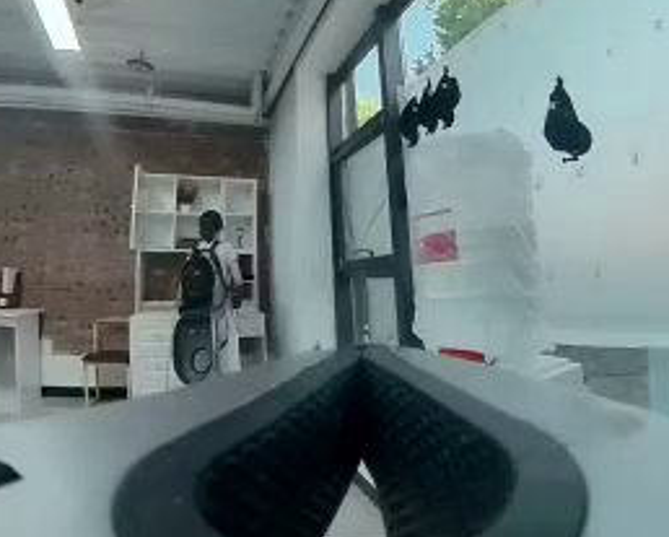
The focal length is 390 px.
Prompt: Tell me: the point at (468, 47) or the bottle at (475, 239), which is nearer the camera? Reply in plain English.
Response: Between the point at (468, 47) and the bottle at (475, 239), the lens is nearest to the bottle at (475, 239).

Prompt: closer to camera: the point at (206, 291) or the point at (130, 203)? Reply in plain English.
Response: Comparing the point at (206, 291) and the point at (130, 203), the smaller distance from the camera belongs to the point at (206, 291).

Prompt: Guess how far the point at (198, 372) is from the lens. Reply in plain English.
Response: Measured from the camera, the point at (198, 372) is 2.56m away.

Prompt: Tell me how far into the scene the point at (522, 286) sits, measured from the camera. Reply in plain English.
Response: Looking through the camera, the point at (522, 286) is about 0.69m away.

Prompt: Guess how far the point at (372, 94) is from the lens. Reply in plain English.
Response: The camera's distance to the point at (372, 94) comes out to 2.38m.

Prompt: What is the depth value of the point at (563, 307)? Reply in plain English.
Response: From the viewpoint of this photo, the point at (563, 307) is 1.16m away.

